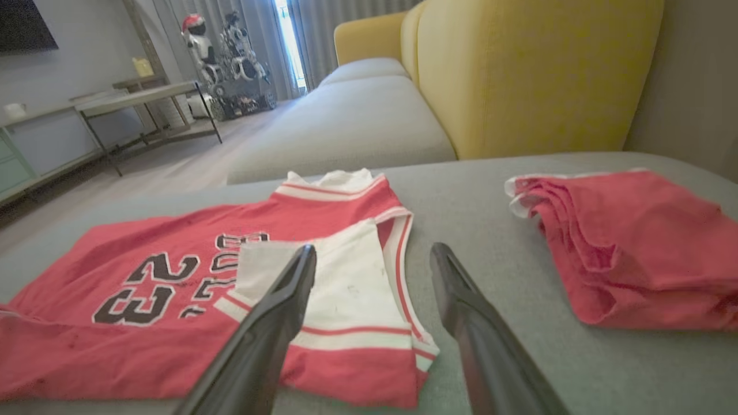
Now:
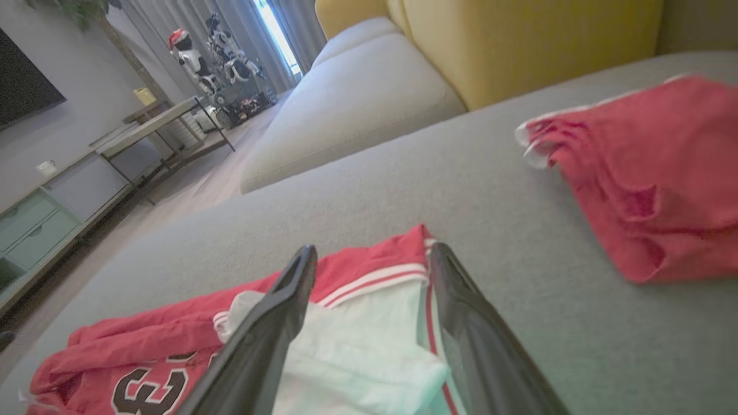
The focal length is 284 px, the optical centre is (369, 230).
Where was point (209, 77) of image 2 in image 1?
[213, 67]
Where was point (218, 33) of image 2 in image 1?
[234, 29]
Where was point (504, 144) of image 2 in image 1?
[491, 193]
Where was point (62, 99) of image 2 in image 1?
[54, 46]
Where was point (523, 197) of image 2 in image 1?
[502, 239]
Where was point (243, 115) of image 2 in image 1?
[238, 111]
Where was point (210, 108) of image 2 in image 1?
[206, 96]
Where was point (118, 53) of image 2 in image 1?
[127, 19]
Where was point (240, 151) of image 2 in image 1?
[227, 144]
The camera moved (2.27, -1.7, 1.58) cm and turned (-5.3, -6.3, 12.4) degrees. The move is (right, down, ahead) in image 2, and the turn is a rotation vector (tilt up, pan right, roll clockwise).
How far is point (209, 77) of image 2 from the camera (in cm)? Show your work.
Match in image 1: (213, 67)
Lens distortion: small
Without the rotation = (213, 67) rotated by (5.3, 6.3, -12.4) degrees = (211, 76)
Disparity in x = 211 - 209 = 2 px, too small to triangulate
Depth by eye ≈ 316.7 cm
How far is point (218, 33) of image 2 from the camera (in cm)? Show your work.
Match in image 1: (234, 29)
Lens distortion: small
Without the rotation = (234, 29) rotated by (5.3, 6.3, -12.4) degrees = (220, 31)
Disparity in x = 220 - 218 = 2 px, too small to triangulate
Depth by eye ≈ 285.9 cm
